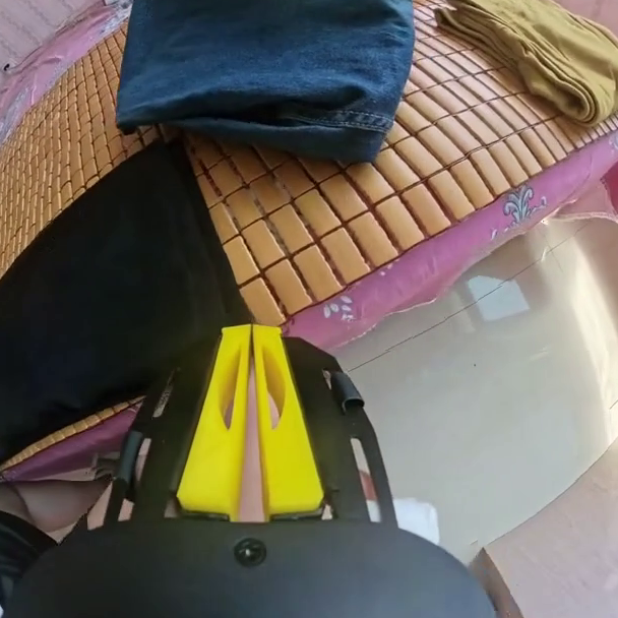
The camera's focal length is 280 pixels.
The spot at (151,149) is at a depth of 24.9 centimeters.
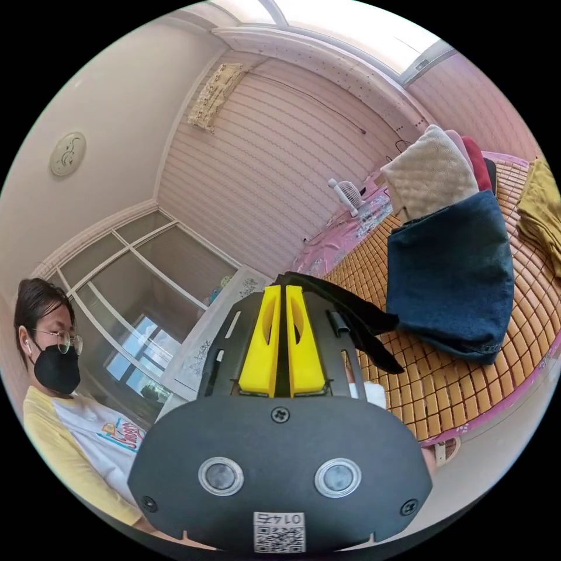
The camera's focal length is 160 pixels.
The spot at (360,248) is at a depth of 76.1 centimeters.
